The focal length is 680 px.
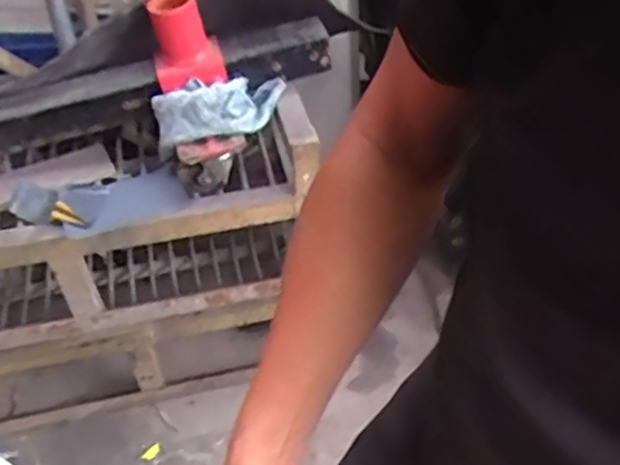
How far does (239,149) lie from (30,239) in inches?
15.50

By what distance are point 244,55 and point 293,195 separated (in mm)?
262

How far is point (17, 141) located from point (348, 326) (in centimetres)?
94.8

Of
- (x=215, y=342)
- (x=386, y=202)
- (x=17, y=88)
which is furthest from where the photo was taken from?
(x=215, y=342)

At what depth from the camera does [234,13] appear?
4.071 feet

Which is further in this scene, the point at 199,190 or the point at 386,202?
the point at 199,190

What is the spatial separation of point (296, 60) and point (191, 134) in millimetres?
238

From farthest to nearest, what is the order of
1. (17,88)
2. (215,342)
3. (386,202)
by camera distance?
(215,342)
(17,88)
(386,202)

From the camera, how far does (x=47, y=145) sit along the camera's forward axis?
1.27 metres

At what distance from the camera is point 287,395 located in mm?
445

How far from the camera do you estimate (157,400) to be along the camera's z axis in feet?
4.84

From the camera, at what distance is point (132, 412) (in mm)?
1473

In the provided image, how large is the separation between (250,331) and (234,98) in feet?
1.80

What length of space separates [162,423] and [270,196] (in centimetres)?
58.7

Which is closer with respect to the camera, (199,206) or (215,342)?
(199,206)

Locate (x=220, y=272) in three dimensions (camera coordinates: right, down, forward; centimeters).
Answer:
(-19.9, 9.0, 151.3)

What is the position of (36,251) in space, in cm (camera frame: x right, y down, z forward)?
(-48.6, 3.5, 122.3)

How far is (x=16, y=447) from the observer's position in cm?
143.4

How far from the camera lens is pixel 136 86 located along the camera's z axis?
1.24 metres

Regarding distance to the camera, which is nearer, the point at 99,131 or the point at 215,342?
the point at 99,131

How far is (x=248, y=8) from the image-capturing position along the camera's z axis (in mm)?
1251

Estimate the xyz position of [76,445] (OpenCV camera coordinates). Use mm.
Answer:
(-501, 457, 1449)

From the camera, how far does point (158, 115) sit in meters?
1.20
